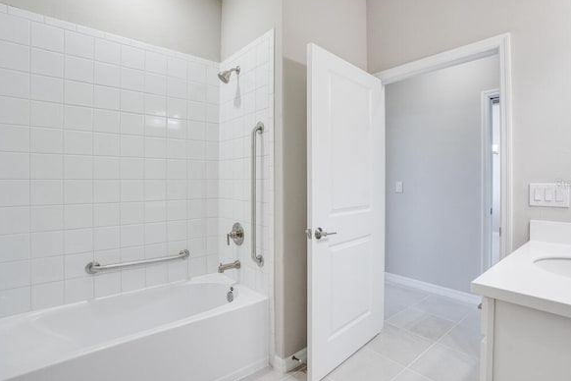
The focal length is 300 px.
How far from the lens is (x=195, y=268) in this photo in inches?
93.5

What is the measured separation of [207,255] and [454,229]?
2333 mm

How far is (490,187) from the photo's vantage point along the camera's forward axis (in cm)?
270

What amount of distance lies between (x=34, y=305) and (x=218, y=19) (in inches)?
92.7

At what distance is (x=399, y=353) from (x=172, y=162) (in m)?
2.10

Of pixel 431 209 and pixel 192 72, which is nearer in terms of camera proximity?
pixel 192 72

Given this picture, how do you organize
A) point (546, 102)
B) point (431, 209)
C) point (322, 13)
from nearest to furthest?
point (546, 102)
point (322, 13)
point (431, 209)

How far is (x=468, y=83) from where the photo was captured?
2.72 meters

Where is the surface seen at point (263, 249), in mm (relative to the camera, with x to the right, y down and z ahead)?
(-144, 393, 1991)

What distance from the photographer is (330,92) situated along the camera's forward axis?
1.75 metres

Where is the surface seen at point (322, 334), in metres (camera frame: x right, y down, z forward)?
(0.21, 0.83, 1.72)

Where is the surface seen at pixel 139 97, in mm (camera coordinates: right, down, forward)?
(-1007, -645, 2078)

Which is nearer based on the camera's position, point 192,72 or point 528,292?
point 528,292

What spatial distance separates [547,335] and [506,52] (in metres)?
1.49

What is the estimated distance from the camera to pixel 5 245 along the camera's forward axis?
1.69 meters

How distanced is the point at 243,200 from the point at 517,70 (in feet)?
6.05

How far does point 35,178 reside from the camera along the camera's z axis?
1.76 meters

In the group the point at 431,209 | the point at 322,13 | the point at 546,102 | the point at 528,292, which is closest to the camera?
the point at 528,292

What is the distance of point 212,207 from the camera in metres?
2.45

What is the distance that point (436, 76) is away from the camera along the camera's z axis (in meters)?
2.92

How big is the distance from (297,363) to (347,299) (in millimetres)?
521

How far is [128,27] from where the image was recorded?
2027 mm

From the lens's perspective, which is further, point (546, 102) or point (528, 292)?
point (546, 102)
